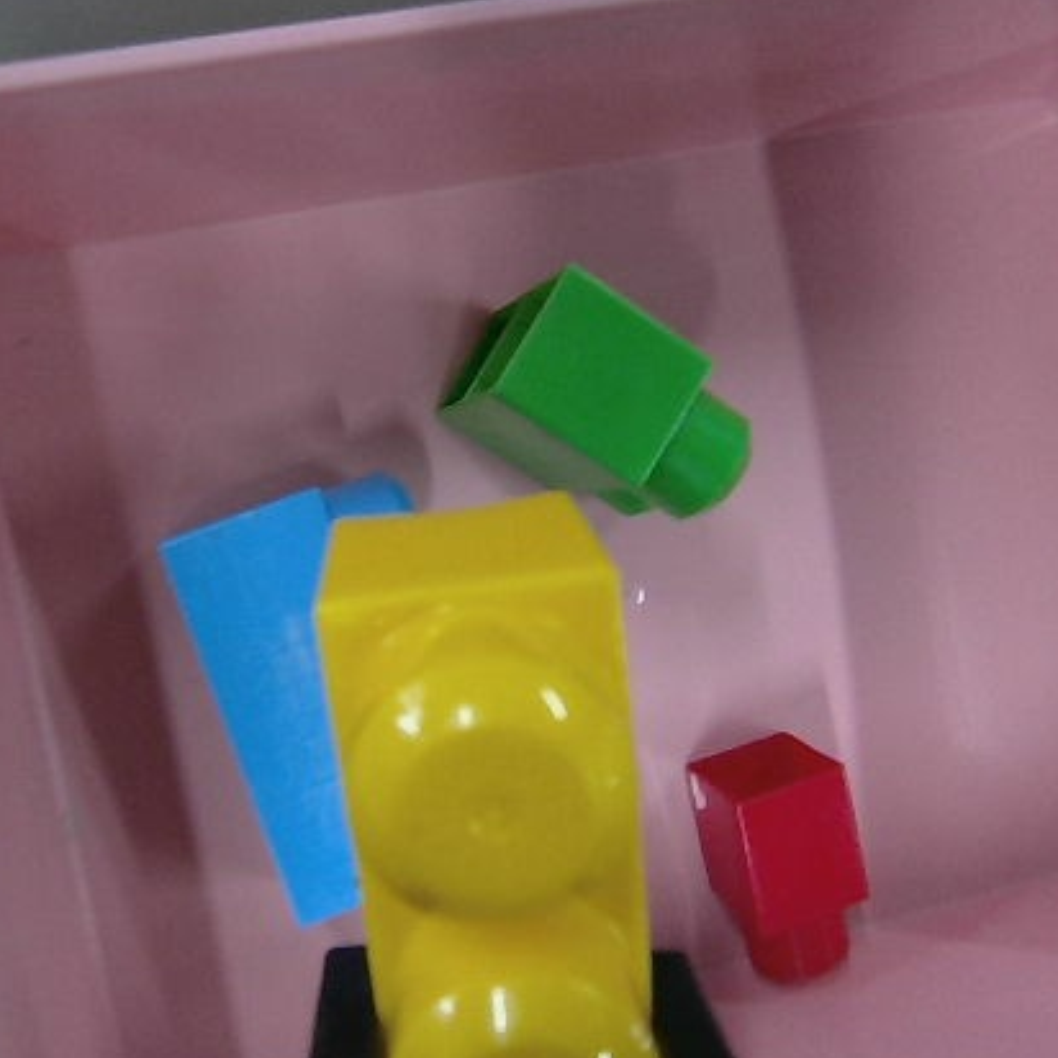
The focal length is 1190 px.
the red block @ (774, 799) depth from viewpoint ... 30 cm
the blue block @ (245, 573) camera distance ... 27 cm
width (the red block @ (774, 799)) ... 4 cm
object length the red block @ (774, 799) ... 6 cm
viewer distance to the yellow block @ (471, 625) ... 14 cm
